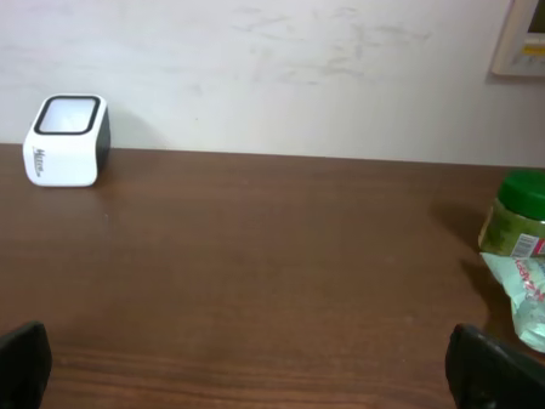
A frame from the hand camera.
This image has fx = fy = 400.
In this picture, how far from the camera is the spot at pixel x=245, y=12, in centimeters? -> 52.9 centimeters.
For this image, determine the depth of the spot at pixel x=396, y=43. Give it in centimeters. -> 55.2 centimeters.
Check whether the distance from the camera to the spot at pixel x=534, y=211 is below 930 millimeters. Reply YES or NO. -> YES.
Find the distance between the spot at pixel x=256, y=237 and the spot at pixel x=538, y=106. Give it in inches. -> 18.7 inches.
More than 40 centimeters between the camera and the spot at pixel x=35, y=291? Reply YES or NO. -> NO.
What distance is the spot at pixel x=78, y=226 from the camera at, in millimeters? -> 421 millimeters.
